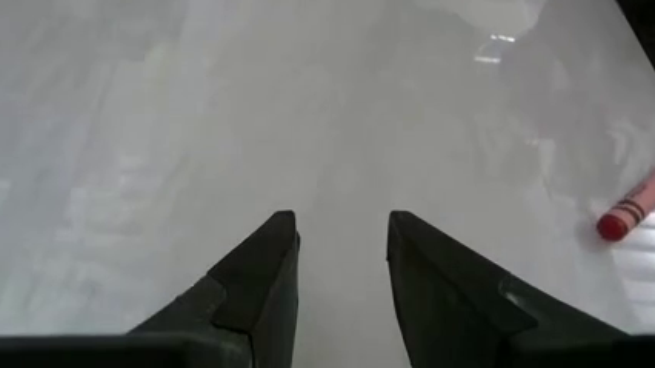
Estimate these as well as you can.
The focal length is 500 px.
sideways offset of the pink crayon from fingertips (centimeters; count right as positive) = 10.2
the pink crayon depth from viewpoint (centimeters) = 16.5
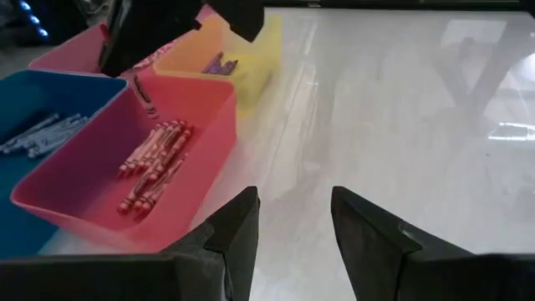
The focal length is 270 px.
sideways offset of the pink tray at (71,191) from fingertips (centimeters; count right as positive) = -20.3
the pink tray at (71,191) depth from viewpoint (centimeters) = 26.0
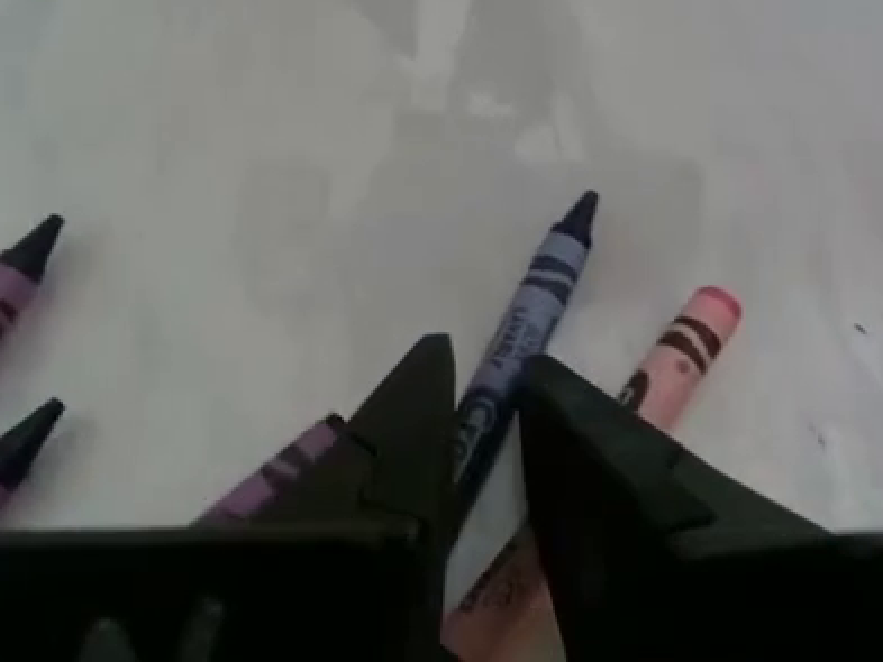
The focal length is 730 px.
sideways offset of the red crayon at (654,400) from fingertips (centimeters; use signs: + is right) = 2.5
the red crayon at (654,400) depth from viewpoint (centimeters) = 11.4
